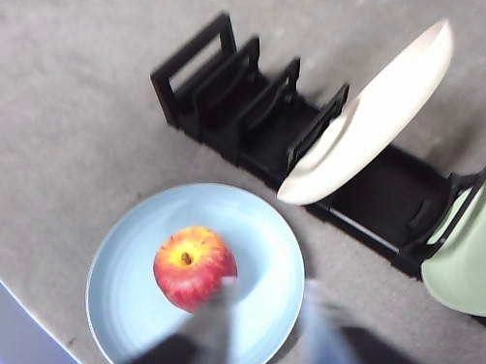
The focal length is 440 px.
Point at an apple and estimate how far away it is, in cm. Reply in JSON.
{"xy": [194, 264], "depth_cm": 36.3}
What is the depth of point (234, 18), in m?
0.605
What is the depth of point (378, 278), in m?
0.425
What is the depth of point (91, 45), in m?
0.589
